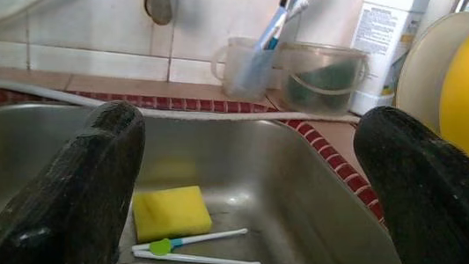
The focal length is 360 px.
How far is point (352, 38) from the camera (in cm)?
52.8
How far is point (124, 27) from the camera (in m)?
0.484
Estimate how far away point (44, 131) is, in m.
0.414
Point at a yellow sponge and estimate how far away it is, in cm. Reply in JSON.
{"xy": [172, 211], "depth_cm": 45.8}
